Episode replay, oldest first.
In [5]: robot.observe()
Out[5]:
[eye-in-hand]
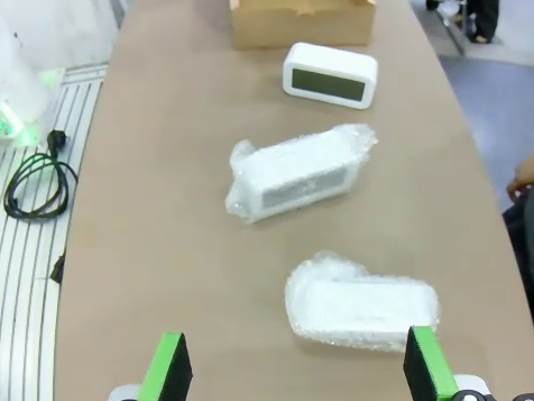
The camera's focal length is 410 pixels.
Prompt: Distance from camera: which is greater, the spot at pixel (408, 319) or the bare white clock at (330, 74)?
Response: the bare white clock at (330, 74)

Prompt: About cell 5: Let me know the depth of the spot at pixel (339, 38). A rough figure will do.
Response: 68 centimetres

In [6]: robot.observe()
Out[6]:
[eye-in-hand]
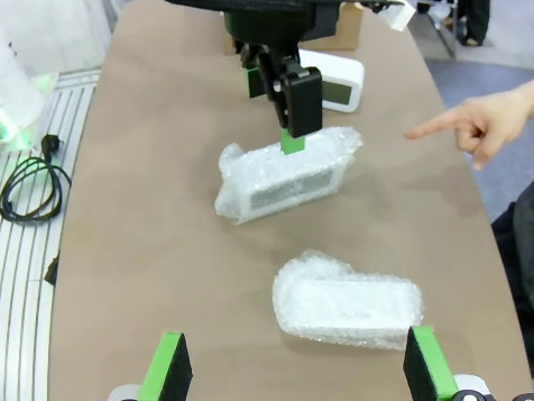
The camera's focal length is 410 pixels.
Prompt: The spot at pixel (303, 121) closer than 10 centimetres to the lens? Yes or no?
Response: no

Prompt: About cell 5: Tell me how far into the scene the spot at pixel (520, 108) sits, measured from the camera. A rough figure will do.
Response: 191 centimetres

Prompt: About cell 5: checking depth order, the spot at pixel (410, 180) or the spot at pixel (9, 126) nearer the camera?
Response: the spot at pixel (410, 180)

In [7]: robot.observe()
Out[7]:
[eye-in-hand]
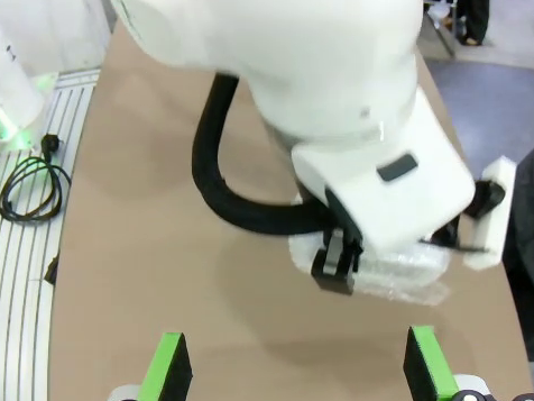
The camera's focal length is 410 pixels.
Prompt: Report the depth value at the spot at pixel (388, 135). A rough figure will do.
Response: 19 centimetres

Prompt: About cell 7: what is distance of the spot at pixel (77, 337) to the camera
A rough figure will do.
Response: 44 centimetres

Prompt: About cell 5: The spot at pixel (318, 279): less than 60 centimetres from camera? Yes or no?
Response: yes

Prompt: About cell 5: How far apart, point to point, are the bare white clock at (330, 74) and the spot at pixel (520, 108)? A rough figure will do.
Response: 190 centimetres

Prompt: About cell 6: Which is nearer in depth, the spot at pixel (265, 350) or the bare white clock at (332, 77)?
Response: the spot at pixel (265, 350)

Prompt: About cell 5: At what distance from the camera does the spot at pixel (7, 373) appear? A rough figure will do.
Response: 53 centimetres

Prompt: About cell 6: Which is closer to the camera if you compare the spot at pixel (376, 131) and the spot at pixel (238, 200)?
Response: the spot at pixel (238, 200)

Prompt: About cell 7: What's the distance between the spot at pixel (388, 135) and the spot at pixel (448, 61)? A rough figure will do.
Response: 230 centimetres

